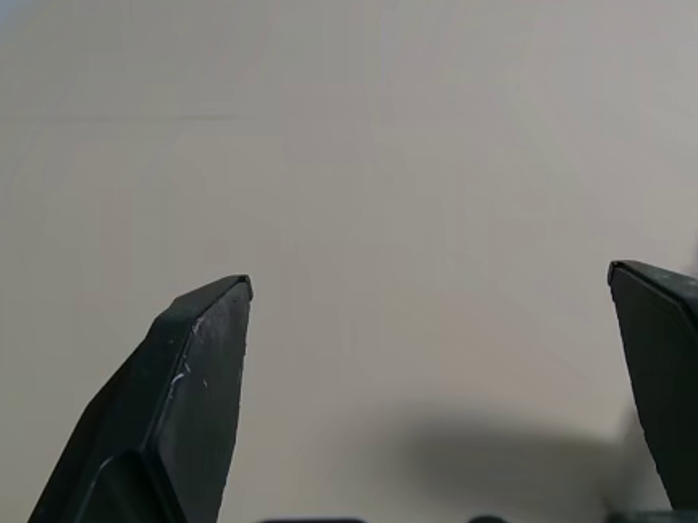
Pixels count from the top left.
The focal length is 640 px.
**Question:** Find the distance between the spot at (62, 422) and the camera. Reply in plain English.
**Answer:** Its depth is about 9.9 inches.

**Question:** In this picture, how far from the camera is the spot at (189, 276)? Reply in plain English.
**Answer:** Roughly 13.3 inches.

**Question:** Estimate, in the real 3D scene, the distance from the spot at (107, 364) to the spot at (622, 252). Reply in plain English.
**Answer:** Just about 12.1 inches.

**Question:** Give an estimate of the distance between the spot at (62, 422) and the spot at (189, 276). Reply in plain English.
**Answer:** Best guess: 4.2 inches.

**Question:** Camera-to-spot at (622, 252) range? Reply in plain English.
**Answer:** Around 15.6 inches.

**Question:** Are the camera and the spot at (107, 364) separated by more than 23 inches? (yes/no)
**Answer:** No.

